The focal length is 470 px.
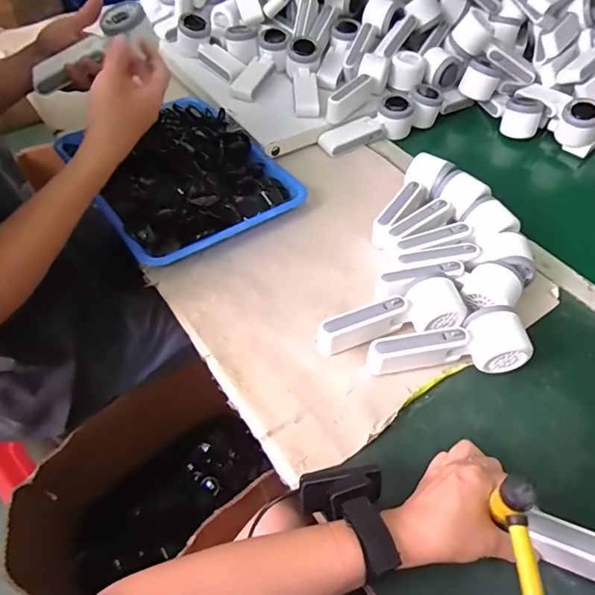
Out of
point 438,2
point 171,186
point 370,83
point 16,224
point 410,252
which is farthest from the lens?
point 438,2

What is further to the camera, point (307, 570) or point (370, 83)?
point (370, 83)

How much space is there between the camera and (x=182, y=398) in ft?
3.03

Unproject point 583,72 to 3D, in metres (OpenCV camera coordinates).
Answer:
(0.486, -0.382, 0.796)

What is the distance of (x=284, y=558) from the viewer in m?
0.34

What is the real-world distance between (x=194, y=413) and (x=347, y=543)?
0.68m

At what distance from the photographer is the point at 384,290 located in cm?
53.3

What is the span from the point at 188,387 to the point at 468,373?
577 millimetres

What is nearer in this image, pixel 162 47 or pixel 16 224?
pixel 16 224

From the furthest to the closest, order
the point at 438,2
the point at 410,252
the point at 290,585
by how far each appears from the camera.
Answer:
1. the point at 438,2
2. the point at 410,252
3. the point at 290,585

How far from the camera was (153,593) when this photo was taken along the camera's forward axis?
31.5cm

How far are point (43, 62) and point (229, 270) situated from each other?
1.191 ft

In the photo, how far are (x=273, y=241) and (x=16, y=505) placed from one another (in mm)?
534

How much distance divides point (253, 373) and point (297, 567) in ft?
0.67

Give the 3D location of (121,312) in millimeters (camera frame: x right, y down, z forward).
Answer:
(-264, 23, 702)

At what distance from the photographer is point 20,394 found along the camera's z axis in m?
0.61

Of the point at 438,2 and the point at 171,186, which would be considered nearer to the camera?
the point at 171,186

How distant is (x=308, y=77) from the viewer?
79.6 centimetres

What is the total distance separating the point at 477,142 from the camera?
910 millimetres

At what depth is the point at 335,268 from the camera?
0.59 metres

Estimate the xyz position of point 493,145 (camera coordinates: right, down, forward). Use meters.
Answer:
(0.359, -0.277, 0.857)

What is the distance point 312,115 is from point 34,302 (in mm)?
495

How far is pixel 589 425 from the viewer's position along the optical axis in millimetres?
477
